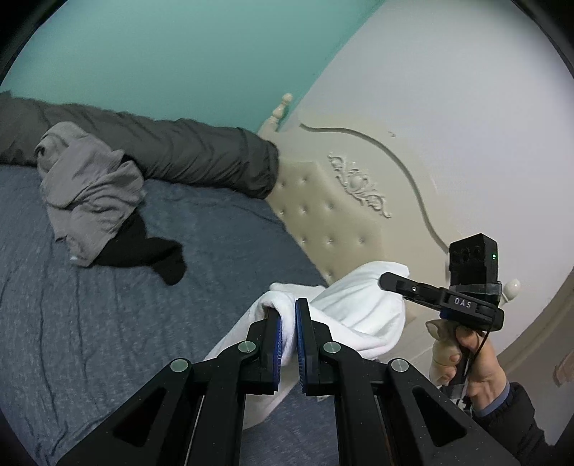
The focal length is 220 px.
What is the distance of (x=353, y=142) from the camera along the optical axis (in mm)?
785

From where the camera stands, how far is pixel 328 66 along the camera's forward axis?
2.838ft

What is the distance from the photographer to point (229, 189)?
41.24 inches

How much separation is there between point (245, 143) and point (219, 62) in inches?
17.61

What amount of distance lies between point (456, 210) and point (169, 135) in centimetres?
117.0

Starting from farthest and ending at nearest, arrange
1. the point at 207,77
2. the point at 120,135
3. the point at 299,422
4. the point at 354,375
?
the point at 207,77
the point at 120,135
the point at 299,422
the point at 354,375

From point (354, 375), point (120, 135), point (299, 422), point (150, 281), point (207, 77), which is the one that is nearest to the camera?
point (354, 375)

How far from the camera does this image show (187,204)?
83.4cm

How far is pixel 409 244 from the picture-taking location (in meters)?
0.67

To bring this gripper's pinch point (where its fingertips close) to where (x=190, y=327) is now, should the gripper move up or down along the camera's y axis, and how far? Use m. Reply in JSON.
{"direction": "down", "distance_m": 0.170}

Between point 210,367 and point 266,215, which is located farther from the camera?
point 266,215

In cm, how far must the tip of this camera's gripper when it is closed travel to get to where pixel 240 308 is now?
53.4

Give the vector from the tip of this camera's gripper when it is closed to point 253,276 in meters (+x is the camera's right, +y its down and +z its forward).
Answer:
(-0.110, 0.065, 0.612)

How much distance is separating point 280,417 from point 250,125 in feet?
4.19

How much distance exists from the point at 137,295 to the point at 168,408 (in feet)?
1.81

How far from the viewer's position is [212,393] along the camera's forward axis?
0.05 metres

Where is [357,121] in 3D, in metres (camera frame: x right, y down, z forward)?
(0.292, -0.513, 0.772)

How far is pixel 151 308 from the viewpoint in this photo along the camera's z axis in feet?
1.55

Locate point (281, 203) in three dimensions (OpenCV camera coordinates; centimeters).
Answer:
(-1.9, -21.0, 105.7)

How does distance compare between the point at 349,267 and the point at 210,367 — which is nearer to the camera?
the point at 210,367

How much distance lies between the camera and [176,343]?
44.9 centimetres

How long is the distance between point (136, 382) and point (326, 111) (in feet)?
3.93

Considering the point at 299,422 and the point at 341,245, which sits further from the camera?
the point at 341,245

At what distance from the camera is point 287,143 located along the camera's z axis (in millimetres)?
1012

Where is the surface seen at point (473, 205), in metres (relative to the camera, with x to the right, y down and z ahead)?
(0.618, -0.135, 0.530)

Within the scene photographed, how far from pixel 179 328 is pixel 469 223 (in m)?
0.92

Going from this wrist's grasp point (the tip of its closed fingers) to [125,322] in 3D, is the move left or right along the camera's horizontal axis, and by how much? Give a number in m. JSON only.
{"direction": "left", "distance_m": 0.375}
